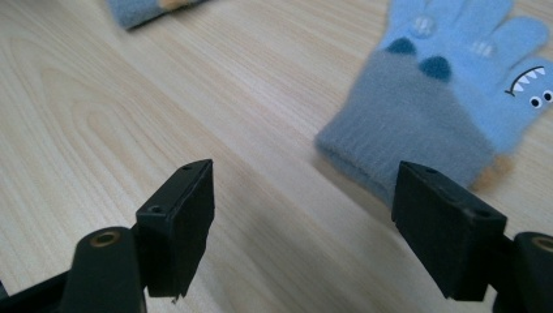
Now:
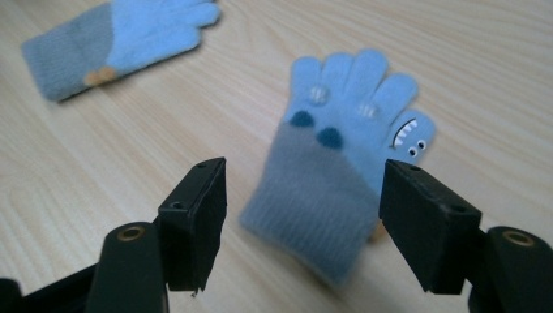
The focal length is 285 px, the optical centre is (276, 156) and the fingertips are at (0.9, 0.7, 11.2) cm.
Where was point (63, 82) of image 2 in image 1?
[137, 4]
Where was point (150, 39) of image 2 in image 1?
out of view
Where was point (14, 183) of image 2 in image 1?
[91, 108]
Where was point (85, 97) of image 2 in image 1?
[156, 24]
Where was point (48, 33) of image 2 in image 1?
out of view
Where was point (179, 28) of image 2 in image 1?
out of view
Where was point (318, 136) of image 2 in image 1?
[420, 65]
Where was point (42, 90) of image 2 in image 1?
[115, 12]
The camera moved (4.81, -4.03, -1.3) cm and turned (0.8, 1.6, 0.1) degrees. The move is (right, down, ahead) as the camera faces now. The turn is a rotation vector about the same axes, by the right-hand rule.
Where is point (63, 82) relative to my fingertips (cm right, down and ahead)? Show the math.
Match in image 1: (137, 4)
Lens distortion: small
Corrected for the turn = (137, 4) rotated by (-0.8, -1.6, -0.1) degrees = (128, 7)
Parallax in y = 7 − 82 = -75 px
Pixels from centre = 7 − 156 = -149 px
Depth = (focal length × move down − pixels from centre × move ahead) / parallax = (285 × (-4.03) − (-149) × (-1.3)) / (-75) = (-1148.55 − 193.7) / (-75) = -1342.25 / (-75) = 17.9 cm
Right of the camera = (x − centre x) × depth / focal length = (63 − 276) × 17.9 / 285 = -13.4 cm
Down from the camera = (y − centre y) × depth / focal length = (82 − 156) × 17.9 / 285 = -4.6 cm
Offset = (right, down, depth) − fingertips = (-13.4, -4.6, 17.9) − (0.9, 0.7, 11.2) = (-14.3, -5.3, 6.7) cm
Between the fingers? no
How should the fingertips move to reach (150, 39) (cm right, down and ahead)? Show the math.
Match in image 1: out of view, so can't triangulate
Depth by eye ≈ 19.3 cm
Right of the camera = (x − centre x) × depth / focal length = (150 − 276) × 19.3 / 285 = -8.5 cm
Down from the camera = (y − centre y) × depth / focal length = (39 − 156) × 19.3 / 285 = -7.9 cm
Offset = (right, down, depth) − fingertips = (-8.5, -7.9, 19.3) − (0.9, 0.7, 11.2) = (-9.4, -8.6, 8.1) cm
Between the fingers? no
